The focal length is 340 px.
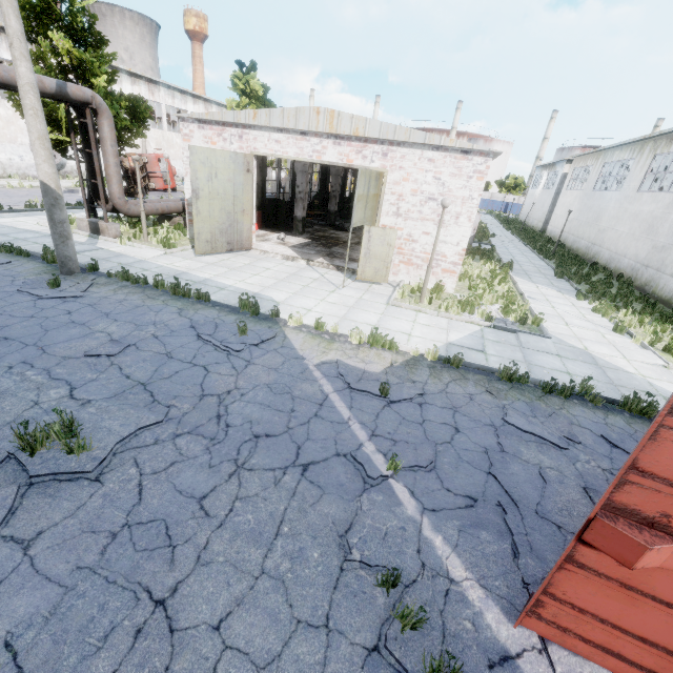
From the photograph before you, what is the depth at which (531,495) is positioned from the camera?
4.78 meters

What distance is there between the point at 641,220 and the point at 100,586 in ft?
90.1

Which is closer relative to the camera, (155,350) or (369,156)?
(155,350)

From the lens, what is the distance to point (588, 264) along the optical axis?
2428cm

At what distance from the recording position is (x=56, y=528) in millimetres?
3627

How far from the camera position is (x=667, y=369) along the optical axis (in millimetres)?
9375

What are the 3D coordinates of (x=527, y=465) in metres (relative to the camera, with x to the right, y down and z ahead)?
(3.01, 2.03, 5.31)

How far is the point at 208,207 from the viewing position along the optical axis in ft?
43.0

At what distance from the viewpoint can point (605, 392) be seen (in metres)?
7.77

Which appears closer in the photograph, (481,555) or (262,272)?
(481,555)

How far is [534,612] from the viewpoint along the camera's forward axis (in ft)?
10.5

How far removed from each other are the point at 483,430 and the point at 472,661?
138 inches

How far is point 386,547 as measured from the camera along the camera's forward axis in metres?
3.86

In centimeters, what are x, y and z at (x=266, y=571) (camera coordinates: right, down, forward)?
(-73, 245, 350)

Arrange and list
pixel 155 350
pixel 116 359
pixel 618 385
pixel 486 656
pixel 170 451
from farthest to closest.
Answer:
pixel 618 385
pixel 155 350
pixel 116 359
pixel 170 451
pixel 486 656

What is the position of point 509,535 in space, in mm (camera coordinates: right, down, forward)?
(2125, 2447, 4133)

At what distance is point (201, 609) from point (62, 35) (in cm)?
1891

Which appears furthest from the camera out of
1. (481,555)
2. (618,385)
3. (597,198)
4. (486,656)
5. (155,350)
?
(597,198)

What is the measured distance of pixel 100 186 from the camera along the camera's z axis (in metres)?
13.8

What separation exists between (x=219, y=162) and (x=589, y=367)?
548 inches

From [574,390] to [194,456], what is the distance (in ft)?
25.6

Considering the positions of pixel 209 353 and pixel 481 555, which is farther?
pixel 209 353

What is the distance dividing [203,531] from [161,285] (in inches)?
319
